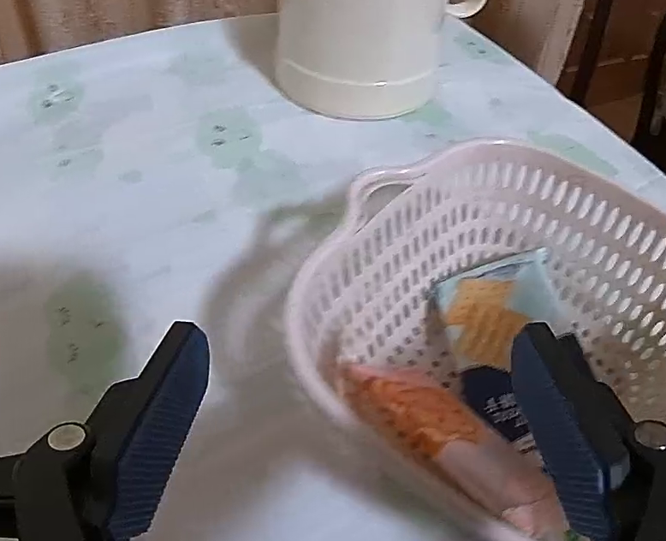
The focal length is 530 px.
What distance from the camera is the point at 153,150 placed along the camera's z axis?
1.048 feet

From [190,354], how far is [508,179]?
0.183 metres

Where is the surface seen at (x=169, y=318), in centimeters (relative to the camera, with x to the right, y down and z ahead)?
(-7.8, 2.4, 24.4)

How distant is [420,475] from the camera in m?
0.131

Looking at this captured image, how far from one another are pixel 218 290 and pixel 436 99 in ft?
0.752

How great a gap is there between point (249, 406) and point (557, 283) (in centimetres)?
15.7

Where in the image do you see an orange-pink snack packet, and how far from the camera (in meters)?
(423, 417), 0.174 meters

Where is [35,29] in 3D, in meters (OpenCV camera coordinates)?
(-0.458, -0.343, 0.643)

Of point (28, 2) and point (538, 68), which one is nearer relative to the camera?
point (28, 2)

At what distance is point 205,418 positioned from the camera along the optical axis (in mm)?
214

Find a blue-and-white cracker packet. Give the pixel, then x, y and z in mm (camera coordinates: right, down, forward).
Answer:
(491, 306), at (69, 17, 225)

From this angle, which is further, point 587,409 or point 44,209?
point 44,209

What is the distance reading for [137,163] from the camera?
1.020 feet

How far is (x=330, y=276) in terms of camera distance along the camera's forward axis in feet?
0.605

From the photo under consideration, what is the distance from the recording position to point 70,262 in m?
0.258

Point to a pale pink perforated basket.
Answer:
[645, 228]

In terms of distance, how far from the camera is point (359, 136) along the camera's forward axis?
1.130 feet

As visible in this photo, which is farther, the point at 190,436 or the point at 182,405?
the point at 190,436

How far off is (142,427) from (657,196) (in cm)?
36.7

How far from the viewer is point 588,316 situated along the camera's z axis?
239 mm
